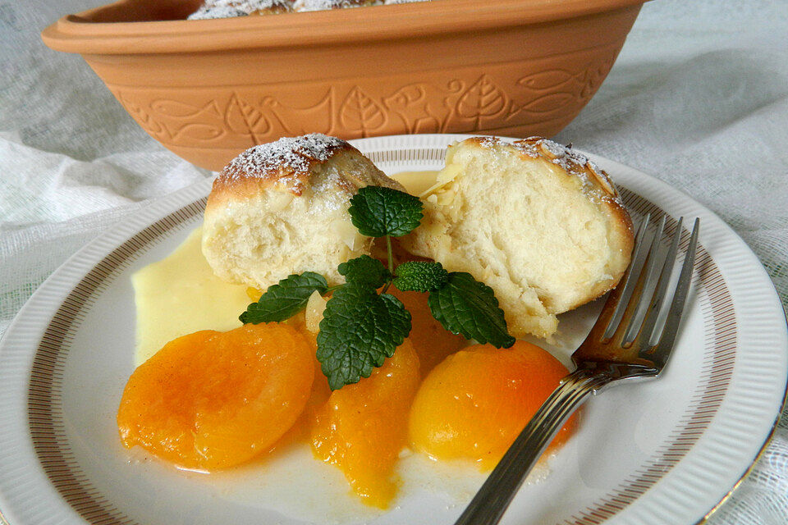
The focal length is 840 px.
need width of the sweet yeast bun @ (x=527, y=227)
(in mm) Tell me briefly.
Width-wise, the sweet yeast bun @ (x=527, y=227) comes in at 55 millimeters.
How far back from the lens is the sweet yeast bun @ (x=527, y=227)? (in mm) Tell me briefly.
Looking through the camera, the sweet yeast bun @ (x=527, y=227) is about 225 millimeters away.
wondering how long the orange apricot @ (x=217, y=395) is
(in mm) Tell me briefly.
The maximum extent of the orange apricot @ (x=217, y=395) is roughly 48 millimeters.
